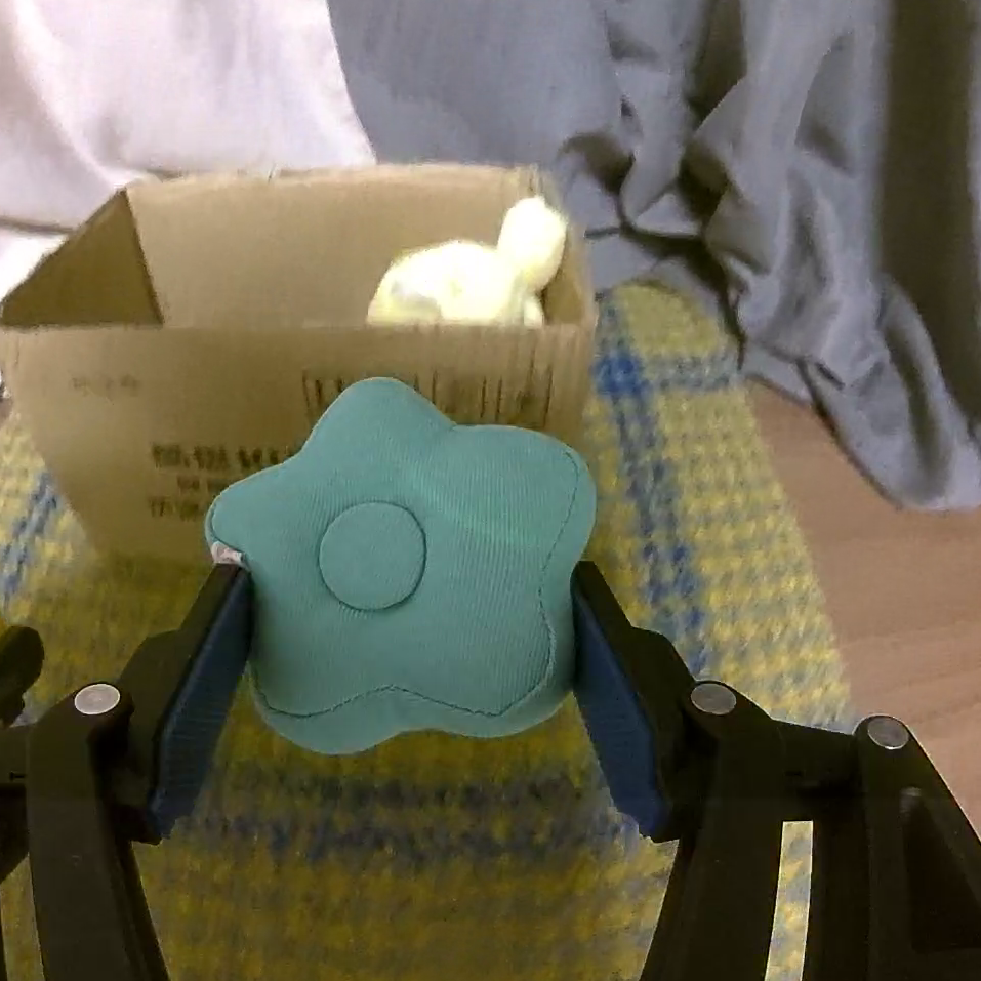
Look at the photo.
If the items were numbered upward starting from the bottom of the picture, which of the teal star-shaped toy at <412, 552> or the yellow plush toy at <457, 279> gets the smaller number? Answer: the teal star-shaped toy
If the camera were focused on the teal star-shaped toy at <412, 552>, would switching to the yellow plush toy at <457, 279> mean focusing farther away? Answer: yes
